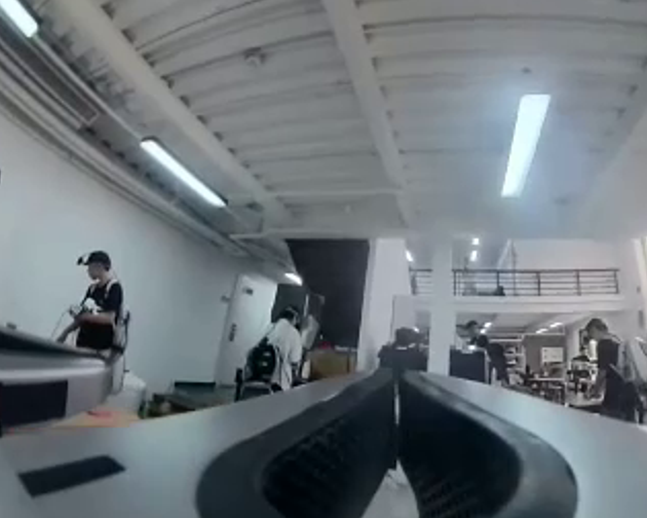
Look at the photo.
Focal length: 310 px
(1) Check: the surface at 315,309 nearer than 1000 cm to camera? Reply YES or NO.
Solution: YES.
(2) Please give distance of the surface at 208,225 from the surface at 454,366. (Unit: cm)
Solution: It's about 367.4 cm.
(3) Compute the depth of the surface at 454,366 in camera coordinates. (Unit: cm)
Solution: About 314.9 cm.
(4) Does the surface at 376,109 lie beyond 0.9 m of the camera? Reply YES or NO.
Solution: YES.
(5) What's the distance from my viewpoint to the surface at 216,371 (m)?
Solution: It's about 5.094 m away.
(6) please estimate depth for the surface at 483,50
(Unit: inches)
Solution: Looks like 54.1 in.
